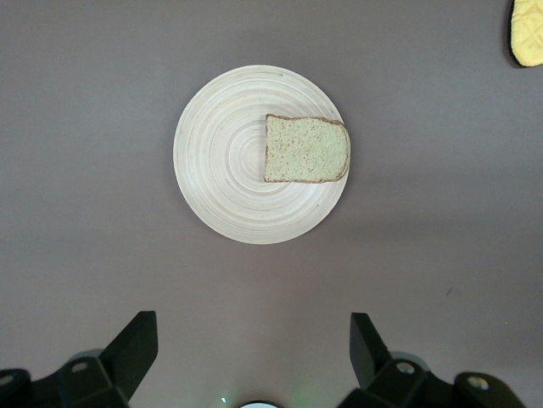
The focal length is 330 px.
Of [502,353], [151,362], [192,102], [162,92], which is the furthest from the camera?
[502,353]

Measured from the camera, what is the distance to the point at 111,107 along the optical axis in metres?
0.584

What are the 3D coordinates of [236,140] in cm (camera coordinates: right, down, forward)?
(-6.7, -11.8, 58.2)

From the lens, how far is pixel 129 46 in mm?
563

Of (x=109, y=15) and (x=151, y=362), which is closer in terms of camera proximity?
(x=151, y=362)

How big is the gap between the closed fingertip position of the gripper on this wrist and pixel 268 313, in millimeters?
519

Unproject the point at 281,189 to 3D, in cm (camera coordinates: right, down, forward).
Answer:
(1.3, -3.3, 59.5)

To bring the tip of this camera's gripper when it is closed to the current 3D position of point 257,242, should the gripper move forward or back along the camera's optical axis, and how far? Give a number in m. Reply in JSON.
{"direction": "forward", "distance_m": 0.438}

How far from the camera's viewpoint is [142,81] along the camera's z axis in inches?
22.65

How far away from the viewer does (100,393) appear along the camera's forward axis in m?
0.086

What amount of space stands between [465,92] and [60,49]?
707 mm

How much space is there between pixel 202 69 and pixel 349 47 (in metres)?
0.257

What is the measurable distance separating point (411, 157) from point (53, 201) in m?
0.674

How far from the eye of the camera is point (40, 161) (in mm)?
605

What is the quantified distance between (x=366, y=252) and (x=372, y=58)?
35.0cm

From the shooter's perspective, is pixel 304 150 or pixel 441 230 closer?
pixel 304 150

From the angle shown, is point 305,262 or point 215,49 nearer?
point 215,49

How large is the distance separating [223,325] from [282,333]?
121 mm

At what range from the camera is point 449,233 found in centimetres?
62.1

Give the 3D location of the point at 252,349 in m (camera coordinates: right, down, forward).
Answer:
(-0.045, 0.294, 0.678)

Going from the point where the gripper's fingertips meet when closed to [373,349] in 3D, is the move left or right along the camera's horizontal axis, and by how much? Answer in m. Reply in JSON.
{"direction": "right", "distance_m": 0.046}

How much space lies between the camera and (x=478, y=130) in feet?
1.908

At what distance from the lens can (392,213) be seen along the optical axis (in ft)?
2.021

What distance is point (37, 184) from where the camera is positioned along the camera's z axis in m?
0.614

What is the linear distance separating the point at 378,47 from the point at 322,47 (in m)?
0.095

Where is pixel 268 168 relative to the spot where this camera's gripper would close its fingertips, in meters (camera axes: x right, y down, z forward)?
(0.000, -0.130, 0.410)

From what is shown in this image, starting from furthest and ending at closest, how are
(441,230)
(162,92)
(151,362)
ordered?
(441,230) → (162,92) → (151,362)
